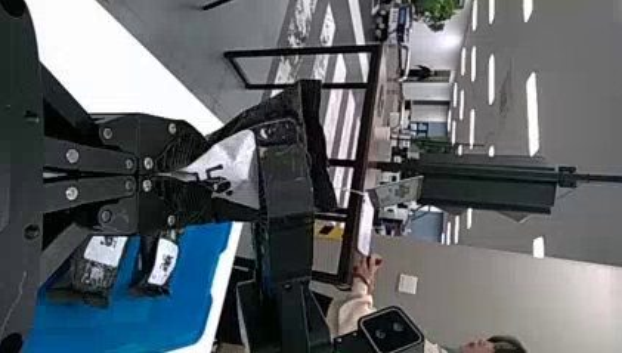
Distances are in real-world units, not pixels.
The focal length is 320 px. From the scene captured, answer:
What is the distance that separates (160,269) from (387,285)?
1.982 metres

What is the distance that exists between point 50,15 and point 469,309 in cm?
232.6

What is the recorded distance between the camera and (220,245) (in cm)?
59.6

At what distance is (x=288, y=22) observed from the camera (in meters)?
2.833

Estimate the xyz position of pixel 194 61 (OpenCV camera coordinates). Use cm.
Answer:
(-63.2, -62.6, 172.5)

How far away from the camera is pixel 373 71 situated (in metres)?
1.570

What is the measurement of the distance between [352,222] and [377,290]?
3.700 feet

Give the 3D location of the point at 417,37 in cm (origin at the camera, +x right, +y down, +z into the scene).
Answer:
(292.7, -382.7, 871.7)

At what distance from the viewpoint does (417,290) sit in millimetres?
2143

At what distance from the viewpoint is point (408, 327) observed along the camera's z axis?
0.288 m

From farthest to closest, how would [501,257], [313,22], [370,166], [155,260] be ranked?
[313,22]
[501,257]
[370,166]
[155,260]

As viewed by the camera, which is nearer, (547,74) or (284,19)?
(284,19)

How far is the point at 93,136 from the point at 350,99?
18.329ft

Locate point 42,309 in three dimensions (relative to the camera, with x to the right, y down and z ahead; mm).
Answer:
(-320, 159, 379)

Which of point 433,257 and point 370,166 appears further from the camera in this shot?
point 433,257

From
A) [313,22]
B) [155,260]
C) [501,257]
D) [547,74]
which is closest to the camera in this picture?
[155,260]

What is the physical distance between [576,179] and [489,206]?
0.397 metres

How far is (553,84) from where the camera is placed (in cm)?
387.7

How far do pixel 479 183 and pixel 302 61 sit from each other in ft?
7.185

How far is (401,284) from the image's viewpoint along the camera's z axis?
2192 mm

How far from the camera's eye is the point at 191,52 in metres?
1.706

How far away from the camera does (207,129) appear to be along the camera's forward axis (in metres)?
0.644
